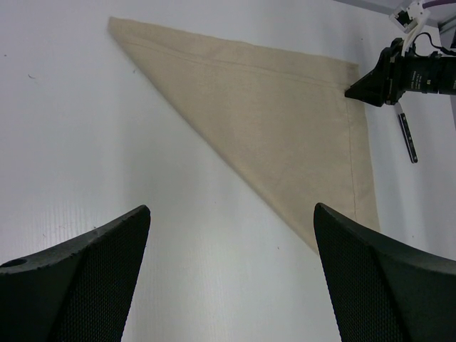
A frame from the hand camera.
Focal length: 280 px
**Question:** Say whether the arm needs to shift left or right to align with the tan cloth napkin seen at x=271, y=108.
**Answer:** right

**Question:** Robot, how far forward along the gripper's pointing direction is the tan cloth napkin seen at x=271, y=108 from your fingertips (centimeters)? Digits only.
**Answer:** 32.2

